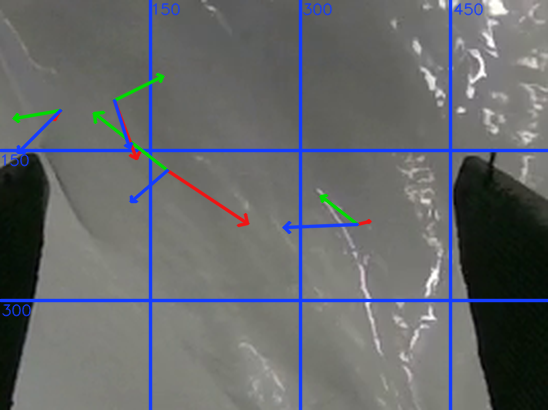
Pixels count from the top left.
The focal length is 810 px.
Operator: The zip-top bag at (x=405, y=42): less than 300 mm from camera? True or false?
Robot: True
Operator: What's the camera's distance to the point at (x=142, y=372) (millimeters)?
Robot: 236
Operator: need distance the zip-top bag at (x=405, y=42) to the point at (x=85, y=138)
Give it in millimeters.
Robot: 84
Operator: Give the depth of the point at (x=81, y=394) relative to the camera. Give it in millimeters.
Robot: 239
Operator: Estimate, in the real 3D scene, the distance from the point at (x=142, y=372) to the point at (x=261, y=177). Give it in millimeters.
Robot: 73
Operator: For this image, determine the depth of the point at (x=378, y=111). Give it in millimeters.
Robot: 200
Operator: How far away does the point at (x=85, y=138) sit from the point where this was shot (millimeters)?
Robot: 199
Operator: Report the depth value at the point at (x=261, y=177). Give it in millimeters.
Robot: 205
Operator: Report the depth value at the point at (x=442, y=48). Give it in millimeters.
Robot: 192
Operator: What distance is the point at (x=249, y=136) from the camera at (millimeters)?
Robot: 200
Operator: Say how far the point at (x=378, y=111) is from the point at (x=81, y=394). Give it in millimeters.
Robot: 123
